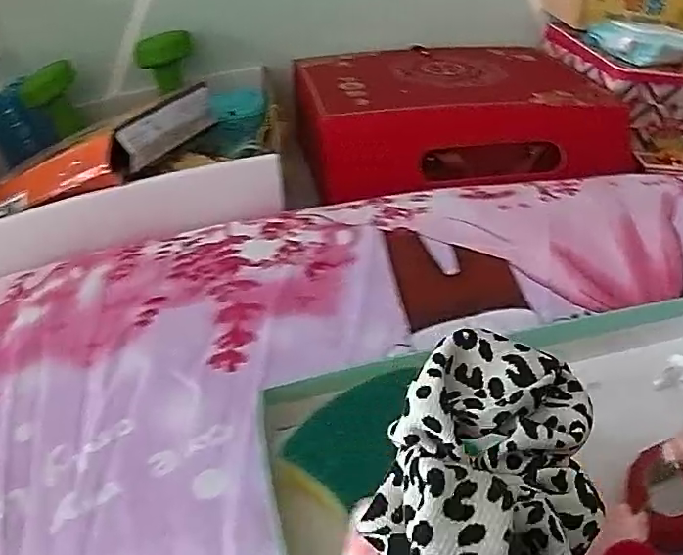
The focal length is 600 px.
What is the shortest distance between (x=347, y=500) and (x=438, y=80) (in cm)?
51.6

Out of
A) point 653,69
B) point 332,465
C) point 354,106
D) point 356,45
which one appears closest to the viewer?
point 332,465

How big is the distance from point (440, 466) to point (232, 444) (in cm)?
20.7

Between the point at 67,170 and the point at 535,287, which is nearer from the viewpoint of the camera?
the point at 535,287

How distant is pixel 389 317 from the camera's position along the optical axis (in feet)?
1.214

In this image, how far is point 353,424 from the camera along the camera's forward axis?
257 millimetres

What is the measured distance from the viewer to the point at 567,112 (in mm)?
574

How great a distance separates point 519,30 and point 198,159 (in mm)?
482

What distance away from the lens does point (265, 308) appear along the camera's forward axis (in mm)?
388

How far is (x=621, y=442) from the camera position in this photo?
26.7 cm

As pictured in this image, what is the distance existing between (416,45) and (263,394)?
0.626m

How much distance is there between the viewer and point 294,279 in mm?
409

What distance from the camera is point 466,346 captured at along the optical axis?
15.3cm

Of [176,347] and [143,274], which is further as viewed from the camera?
[143,274]

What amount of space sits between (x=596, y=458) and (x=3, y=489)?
0.317 m

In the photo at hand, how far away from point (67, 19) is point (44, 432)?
57.4 centimetres

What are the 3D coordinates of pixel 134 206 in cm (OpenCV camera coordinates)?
(-17.5, -6.5, 48.9)

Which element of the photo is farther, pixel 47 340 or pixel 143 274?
pixel 143 274

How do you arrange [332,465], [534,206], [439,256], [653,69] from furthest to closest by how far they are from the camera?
[653,69], [534,206], [439,256], [332,465]

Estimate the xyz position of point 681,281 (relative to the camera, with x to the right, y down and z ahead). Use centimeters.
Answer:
(23.5, -0.5, 37.4)

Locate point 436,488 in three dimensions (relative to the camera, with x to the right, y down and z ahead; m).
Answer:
(0.017, 0.038, 0.103)

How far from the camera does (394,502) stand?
0.116 meters

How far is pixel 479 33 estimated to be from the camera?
77.2cm
